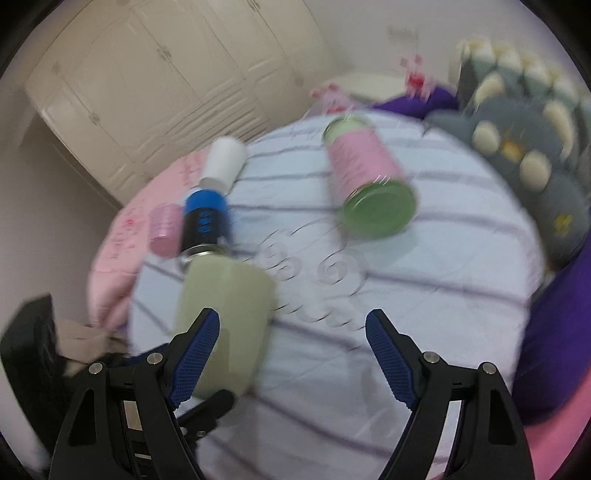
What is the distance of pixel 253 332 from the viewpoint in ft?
0.518

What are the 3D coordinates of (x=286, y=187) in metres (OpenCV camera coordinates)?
(-0.007, -0.087, 0.297)

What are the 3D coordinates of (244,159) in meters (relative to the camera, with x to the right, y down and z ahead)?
(-0.082, -0.163, 0.368)

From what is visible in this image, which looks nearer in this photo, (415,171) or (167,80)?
(415,171)

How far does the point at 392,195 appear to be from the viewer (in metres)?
0.155

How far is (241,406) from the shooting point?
0.157 meters

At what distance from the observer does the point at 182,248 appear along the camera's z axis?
0.734ft

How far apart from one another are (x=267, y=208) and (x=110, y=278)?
3.025 ft

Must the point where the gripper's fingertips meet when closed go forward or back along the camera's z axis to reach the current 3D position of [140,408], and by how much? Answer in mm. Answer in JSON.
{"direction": "back", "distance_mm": 82}

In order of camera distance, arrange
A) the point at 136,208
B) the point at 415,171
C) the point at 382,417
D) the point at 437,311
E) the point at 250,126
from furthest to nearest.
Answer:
the point at 250,126
the point at 136,208
the point at 415,171
the point at 437,311
the point at 382,417

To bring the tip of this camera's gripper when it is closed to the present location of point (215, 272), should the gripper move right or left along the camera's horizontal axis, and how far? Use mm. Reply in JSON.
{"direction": "left", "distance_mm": 54}

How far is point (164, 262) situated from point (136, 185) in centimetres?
193.4

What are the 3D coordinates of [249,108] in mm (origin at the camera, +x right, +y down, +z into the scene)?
(-351, -1205, 1607)

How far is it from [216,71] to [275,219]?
1.812m

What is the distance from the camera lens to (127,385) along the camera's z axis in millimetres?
59

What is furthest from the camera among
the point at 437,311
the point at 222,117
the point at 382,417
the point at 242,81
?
the point at 222,117

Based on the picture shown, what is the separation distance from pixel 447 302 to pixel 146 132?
211.5 cm

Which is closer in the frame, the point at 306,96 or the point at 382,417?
the point at 382,417

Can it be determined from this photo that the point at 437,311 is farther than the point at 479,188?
No

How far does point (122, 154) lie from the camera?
4.738 feet

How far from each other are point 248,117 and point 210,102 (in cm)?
36.3

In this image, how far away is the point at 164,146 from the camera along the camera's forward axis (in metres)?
1.567

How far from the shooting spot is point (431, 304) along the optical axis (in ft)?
0.466

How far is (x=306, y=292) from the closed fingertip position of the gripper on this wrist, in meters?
0.069

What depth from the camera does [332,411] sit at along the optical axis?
0.426 ft

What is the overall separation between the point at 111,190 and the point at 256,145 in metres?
2.039

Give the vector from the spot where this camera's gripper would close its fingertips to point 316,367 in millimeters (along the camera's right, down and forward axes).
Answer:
(17, 50, 26)
